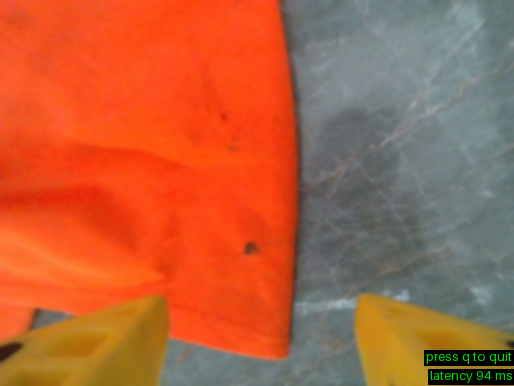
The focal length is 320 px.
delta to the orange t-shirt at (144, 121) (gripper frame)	Left by 2in, up by 2in, forward by 2in.
